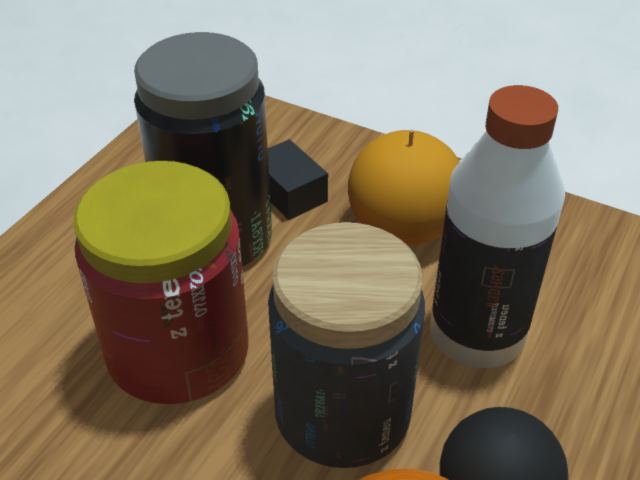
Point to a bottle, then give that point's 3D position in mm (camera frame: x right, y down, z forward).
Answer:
[498, 231], at (82, -4, 389)

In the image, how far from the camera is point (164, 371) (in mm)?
416

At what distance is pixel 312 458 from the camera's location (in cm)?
40.9

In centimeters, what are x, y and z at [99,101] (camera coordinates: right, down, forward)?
(-16.6, -10.4, 63.7)

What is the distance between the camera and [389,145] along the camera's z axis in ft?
1.622

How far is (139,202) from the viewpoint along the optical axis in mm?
395

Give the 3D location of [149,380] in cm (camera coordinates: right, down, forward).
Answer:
(-8.5, 7.0, 42.2)

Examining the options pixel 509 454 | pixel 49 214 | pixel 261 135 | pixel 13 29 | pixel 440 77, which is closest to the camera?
pixel 509 454

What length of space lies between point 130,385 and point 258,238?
11.9 centimetres

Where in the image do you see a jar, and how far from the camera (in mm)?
(345,342), 346 mm

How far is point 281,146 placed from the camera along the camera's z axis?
558 millimetres

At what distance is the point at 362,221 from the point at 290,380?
0.153 meters

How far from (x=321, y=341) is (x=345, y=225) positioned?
0.060 m

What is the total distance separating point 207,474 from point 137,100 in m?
0.195

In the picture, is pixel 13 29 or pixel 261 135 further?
pixel 13 29

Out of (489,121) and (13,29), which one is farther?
(13,29)

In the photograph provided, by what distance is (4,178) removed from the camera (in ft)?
1.879

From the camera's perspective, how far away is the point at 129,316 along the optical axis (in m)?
0.389

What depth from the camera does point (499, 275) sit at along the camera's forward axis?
408 millimetres
